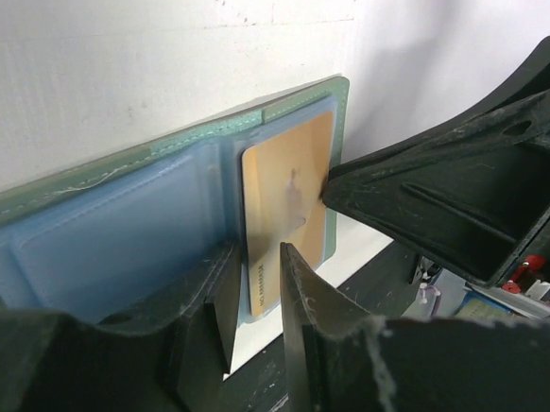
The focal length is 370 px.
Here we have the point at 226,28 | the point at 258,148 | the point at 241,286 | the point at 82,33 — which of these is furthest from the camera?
the point at 241,286

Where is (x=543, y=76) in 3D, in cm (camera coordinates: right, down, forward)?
(11.2, -5.4, 15.4)

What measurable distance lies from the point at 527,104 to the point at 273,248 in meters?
0.116

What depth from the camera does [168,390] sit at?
0.061 meters

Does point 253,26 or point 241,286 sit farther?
point 241,286

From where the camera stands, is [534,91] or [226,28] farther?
[534,91]

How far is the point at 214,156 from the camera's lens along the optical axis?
12.6cm

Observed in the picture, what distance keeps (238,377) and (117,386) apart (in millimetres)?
176

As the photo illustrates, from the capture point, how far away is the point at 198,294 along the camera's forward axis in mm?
89

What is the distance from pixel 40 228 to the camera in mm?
93

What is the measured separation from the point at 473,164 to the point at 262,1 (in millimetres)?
103

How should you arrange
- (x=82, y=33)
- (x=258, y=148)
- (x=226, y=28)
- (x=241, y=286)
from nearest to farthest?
(x=82, y=33)
(x=226, y=28)
(x=258, y=148)
(x=241, y=286)

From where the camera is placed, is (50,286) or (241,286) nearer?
(50,286)

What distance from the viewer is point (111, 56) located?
0.091m

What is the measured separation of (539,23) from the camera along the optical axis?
0.379m

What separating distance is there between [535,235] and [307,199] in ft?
0.304

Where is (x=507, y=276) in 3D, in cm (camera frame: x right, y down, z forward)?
(9.8, 3.0, 15.6)

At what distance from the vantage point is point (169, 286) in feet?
0.308

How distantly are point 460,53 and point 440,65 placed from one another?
30mm

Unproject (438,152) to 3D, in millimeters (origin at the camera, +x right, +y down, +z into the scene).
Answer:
(67, -22, 151)

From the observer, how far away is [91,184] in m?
0.099

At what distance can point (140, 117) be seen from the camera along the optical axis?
4.06 inches

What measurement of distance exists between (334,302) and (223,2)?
0.090 metres
